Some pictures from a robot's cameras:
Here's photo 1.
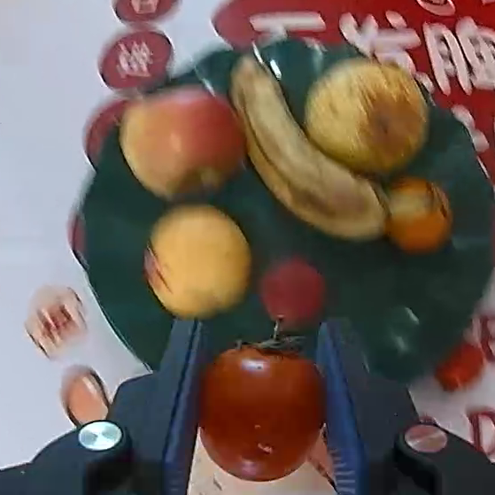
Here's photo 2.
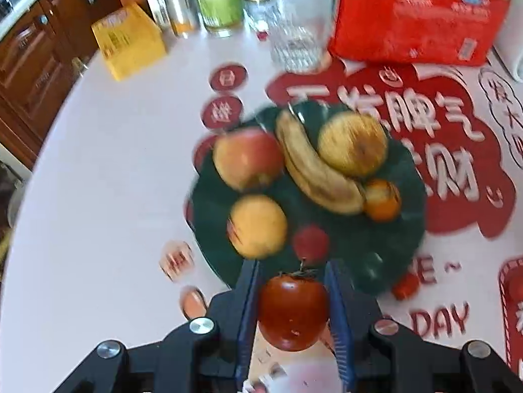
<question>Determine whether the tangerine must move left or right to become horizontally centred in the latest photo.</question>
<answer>left</answer>
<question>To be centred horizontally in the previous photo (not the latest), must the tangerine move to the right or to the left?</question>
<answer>left</answer>
